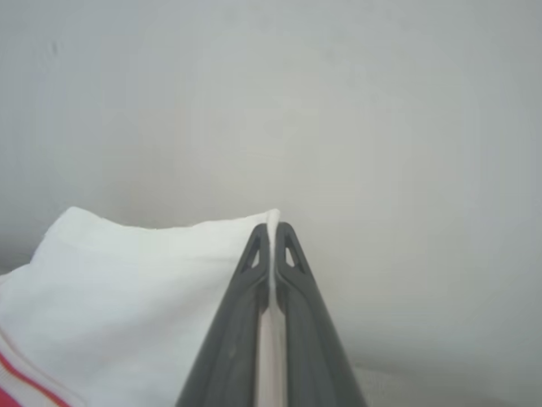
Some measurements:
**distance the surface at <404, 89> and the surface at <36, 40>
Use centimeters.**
40.8 cm

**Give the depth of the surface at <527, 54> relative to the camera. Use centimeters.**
The camera is 23.2 cm from the surface at <527, 54>.

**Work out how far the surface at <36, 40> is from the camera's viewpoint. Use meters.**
Roughly 0.327 m.

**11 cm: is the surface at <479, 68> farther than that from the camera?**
yep

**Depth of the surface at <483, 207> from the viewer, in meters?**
The depth is 0.305 m.

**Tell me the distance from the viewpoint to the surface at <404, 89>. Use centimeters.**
Roughly 26.8 cm from the viewpoint.

